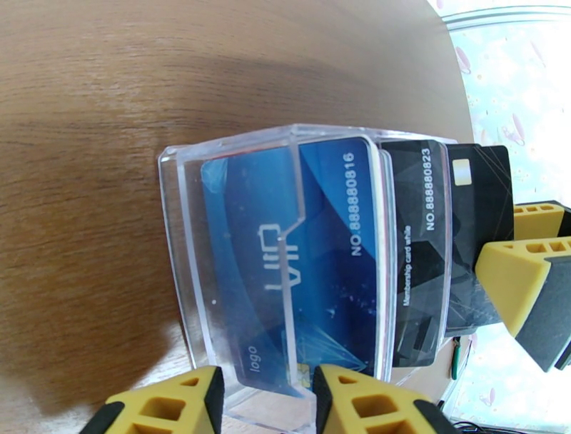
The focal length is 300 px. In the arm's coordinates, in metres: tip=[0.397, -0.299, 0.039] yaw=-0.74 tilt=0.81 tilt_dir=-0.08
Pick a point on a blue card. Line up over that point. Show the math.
Blue card: pixel (250, 193)
Where the gripper would land: (280, 372)
Gap right in the image ≈ -0.012 m
Gap up in the image ≈ 0.057 m
Image right, in the arm's axes = (cos(yaw), sin(yaw)) = (cos(-0.74), sin(-0.74)) = (0.738, -0.674)
Image up, in the arm's axes = (-sin(yaw), cos(yaw)) = (0.674, 0.738)
Move = gap right × image right + gap up × image up = -0.012 × (0.738, -0.674) + 0.057 × (0.674, 0.738) = (0.030, 0.050) m
Target = tip + move = (0.397, -0.299) + (0.030, 0.050) = (0.427, -0.249) m
Length of the move = √(0.030² + 0.050²) = 0.058 m
Lined up before the move (within 0.02 m)? 0.058 ≥ 0.02, so no
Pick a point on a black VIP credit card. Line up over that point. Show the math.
Black VIP credit card: pixel (419, 160)
Where the gripper would land: (280, 372)
Gap right in the image ≈ 0.029 m
Gap up in the image ≈ 0.069 m
Image right, in the arm's axes = (cos(yaw), sin(yaw)) = (cos(-0.74), sin(-0.74)) = (0.738, -0.674)
Image up, in the arm's axes = (-sin(yaw), cos(yaw)) = (0.674, 0.738)
Move = gap right × image right + gap up × image up = 0.029 × (0.738, -0.674) + 0.069 × (0.674, 0.738) = (0.068, 0.031) m
Target = tip + move = (0.397, -0.299) + (0.068, 0.031) = (0.465, -0.268) m
Length of the move = √(0.068² + 0.031²) = 0.075 m
Lined up before the move (within 0.02 m)? 0.075 ≥ 0.02, so no
